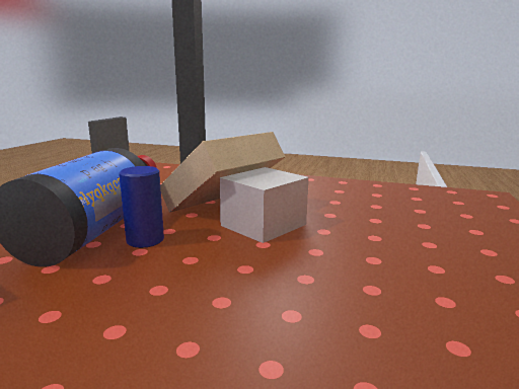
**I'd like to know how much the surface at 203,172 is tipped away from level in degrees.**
90

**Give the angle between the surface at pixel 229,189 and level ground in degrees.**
90

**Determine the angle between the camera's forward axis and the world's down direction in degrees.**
73

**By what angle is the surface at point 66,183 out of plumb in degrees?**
54

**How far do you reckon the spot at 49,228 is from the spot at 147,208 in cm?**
7

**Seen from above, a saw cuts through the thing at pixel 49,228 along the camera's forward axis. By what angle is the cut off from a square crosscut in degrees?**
80

